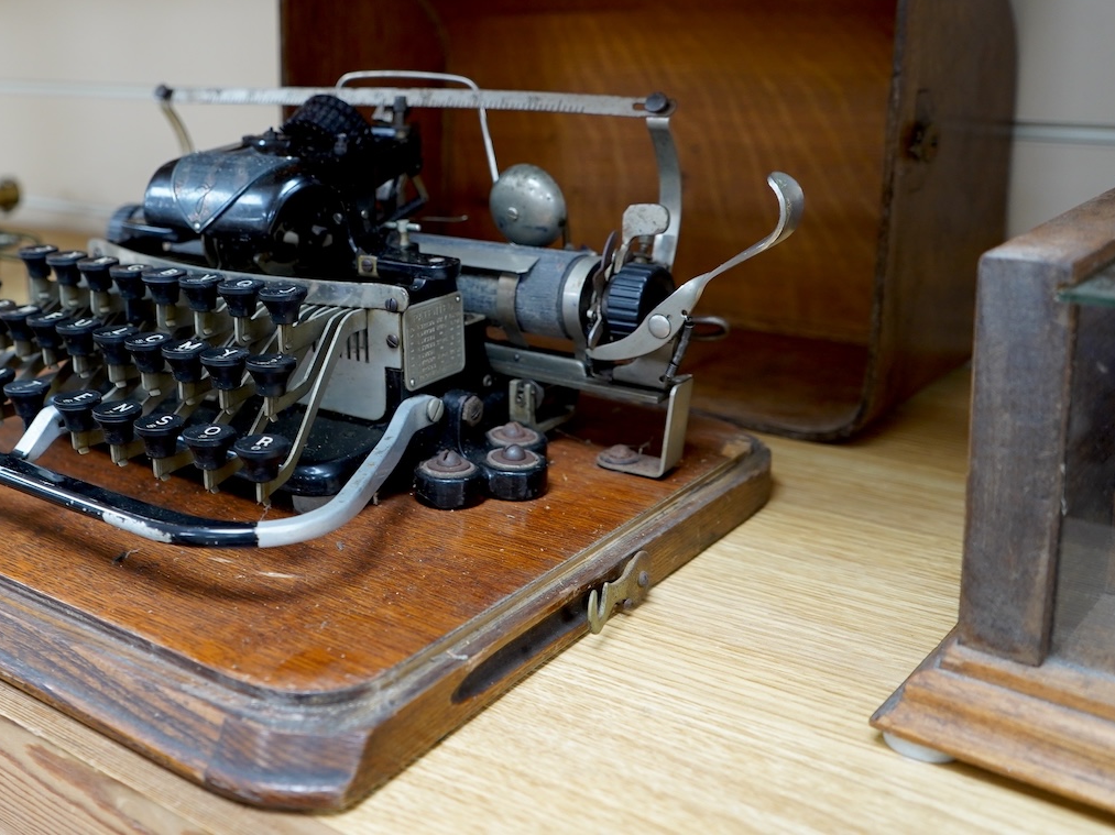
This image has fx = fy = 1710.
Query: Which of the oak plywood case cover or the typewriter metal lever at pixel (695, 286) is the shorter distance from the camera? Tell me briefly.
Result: The typewriter metal lever, I think.
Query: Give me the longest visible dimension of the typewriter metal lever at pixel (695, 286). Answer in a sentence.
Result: I'd guess 81mm.
